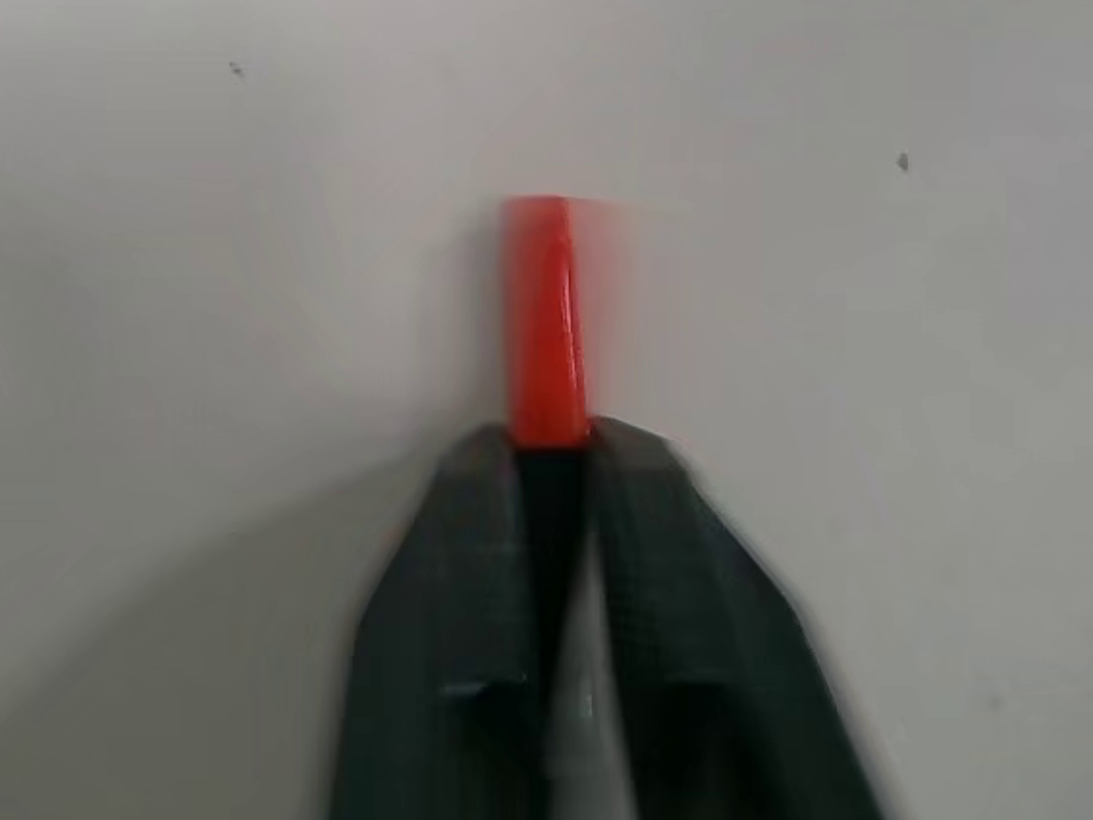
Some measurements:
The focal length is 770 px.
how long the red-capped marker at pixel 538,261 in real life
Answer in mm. 33 millimeters
